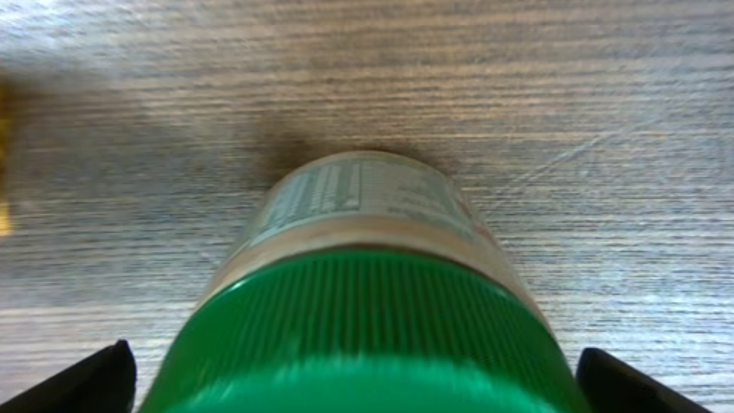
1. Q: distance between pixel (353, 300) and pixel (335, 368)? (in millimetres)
11
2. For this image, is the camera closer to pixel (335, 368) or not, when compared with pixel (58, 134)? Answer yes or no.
Yes.
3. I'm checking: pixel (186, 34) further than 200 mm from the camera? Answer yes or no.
No.
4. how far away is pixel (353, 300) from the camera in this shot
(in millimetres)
64
